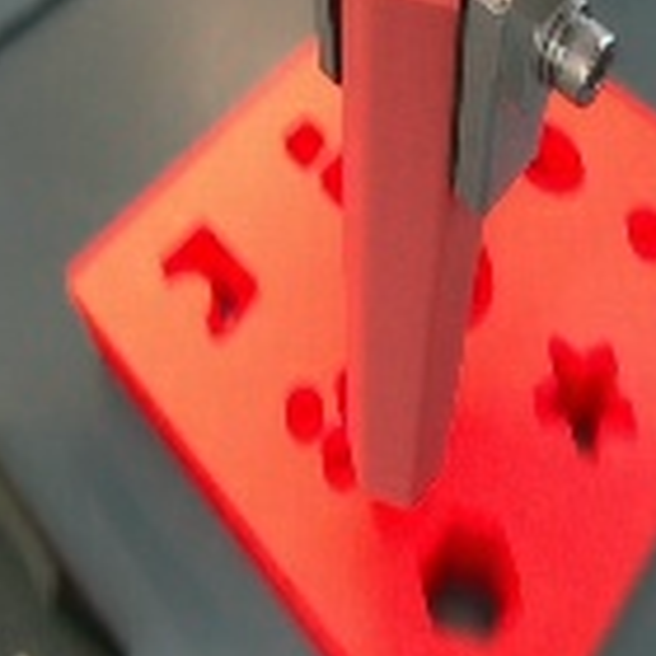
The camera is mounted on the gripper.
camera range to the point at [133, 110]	43.3 centimeters
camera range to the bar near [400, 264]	15.0 centimeters
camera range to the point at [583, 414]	30.7 centimeters
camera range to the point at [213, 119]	42.5 centimeters
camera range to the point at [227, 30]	45.5 centimeters
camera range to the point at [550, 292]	29.6 centimeters
